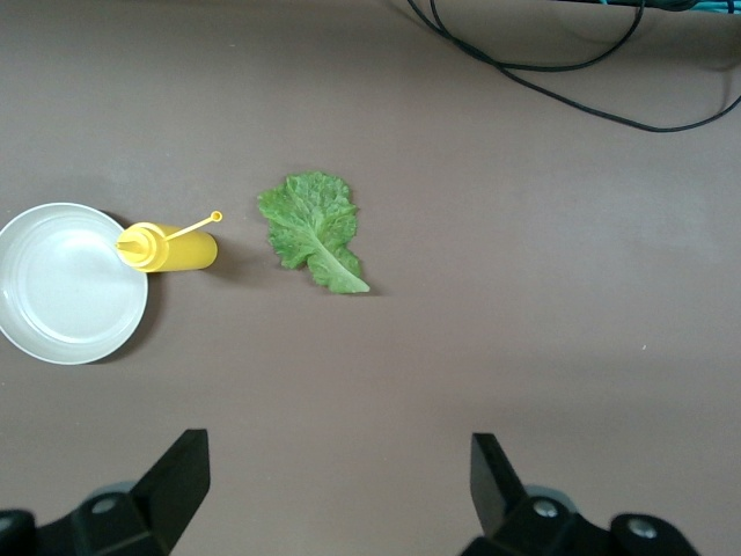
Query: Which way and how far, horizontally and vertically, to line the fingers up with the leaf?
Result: Just 2.3 inches to the left and 3.0 inches up.
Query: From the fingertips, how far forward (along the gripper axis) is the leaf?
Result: 15.3 inches forward.
